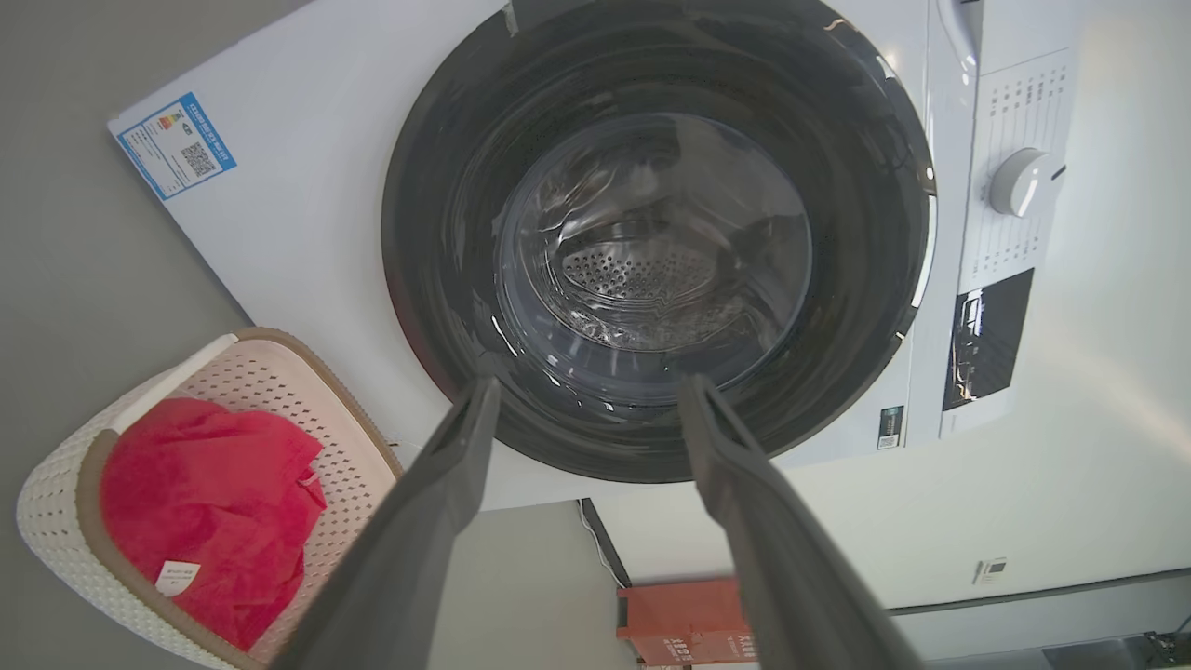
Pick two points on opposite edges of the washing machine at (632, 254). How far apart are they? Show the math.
Actual span ≈ 75.0 cm
Endpoints: (201, 254), (962, 254)
Apparent span = 962 - 201 = 761 px
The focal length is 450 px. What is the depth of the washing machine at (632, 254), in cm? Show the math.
Depth = focal length * actual span / apparent span = 450 * 75.0 / 761 = 44.3 cm
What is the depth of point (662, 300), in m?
0.48
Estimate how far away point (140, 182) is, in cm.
44.5
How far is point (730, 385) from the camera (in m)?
0.48
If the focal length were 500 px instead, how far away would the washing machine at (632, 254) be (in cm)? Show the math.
Depth = focal length * actual span / apparent span = 500 * 75.0 / 761 = 49.3 cm
